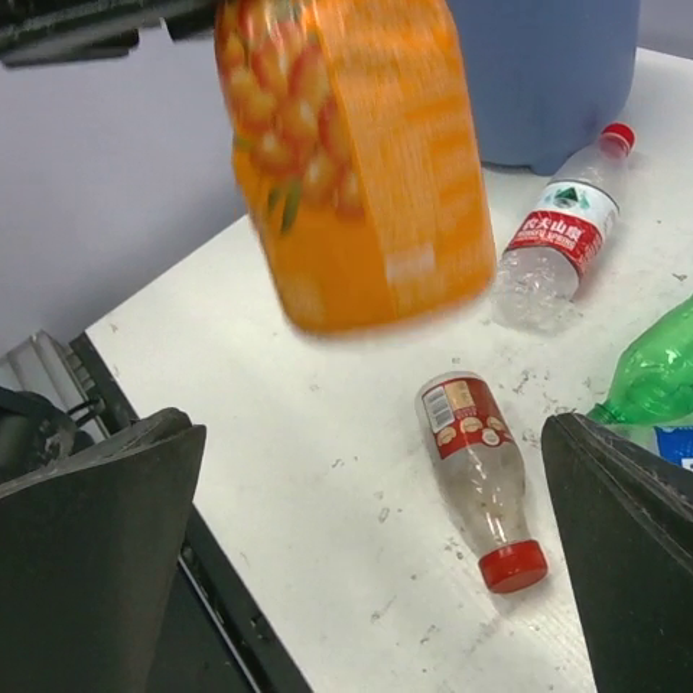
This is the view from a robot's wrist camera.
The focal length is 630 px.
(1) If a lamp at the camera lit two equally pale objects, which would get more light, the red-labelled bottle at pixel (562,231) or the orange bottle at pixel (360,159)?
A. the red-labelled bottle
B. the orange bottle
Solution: B.
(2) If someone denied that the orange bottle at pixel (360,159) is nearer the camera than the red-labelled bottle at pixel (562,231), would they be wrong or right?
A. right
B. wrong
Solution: B.
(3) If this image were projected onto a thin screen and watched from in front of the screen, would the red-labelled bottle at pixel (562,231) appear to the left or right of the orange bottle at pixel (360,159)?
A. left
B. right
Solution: B.
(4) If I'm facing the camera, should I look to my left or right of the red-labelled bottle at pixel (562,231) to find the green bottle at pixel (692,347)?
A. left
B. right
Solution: A.
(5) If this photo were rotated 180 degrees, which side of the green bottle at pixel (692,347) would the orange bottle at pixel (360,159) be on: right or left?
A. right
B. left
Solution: A.
